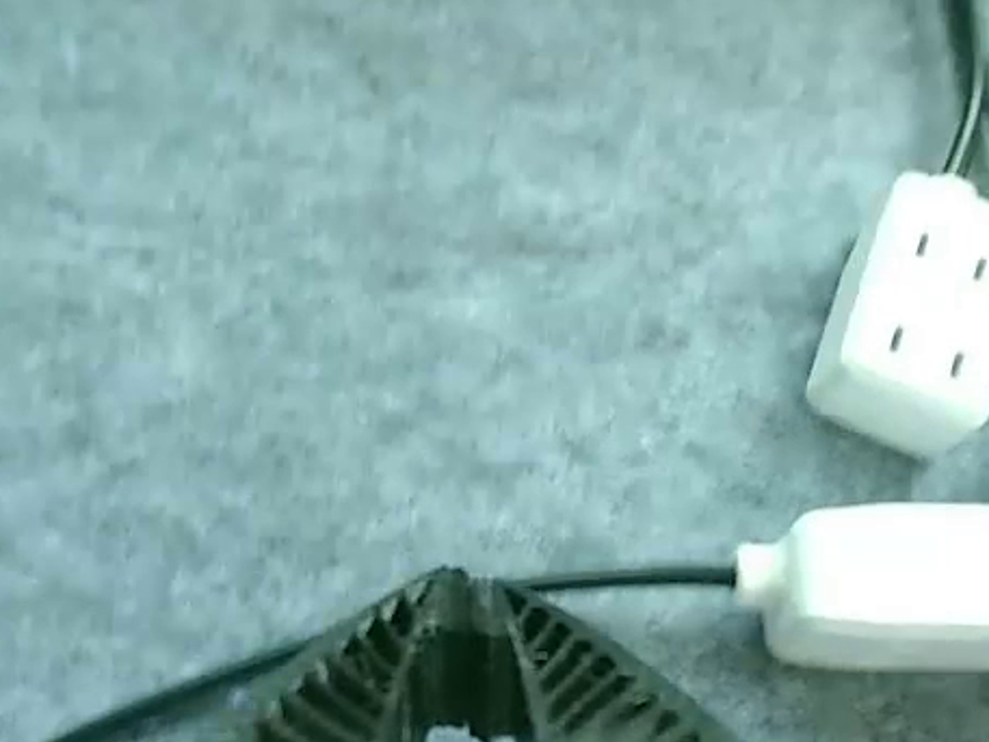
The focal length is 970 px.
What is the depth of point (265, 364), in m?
0.183
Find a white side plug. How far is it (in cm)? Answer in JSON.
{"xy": [912, 349], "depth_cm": 17.7}
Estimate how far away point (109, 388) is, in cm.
17.8
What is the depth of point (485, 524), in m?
0.176
